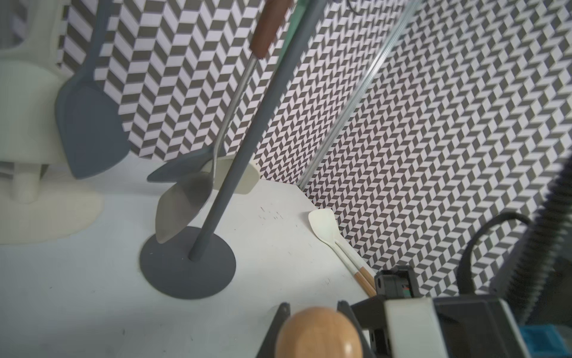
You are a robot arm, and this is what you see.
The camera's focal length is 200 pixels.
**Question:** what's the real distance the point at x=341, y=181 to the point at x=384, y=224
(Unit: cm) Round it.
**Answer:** 24 cm

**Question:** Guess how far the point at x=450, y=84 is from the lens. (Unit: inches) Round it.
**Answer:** 26 in

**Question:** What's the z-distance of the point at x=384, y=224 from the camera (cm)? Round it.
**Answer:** 75 cm

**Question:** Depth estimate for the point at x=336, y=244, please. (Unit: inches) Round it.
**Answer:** 27 in

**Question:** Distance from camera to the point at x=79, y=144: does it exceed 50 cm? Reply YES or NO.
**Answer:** NO

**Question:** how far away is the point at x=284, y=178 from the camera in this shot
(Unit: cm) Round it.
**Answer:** 87 cm

